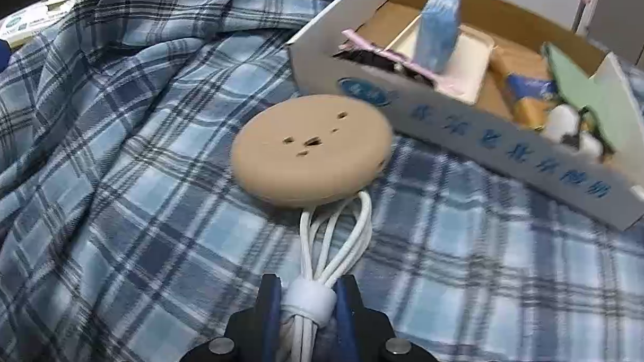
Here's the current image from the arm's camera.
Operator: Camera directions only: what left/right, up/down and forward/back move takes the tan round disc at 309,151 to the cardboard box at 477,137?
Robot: right: 3.4 in, up: 0.4 in, forward: 0.3 in
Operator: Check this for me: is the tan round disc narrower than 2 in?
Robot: no
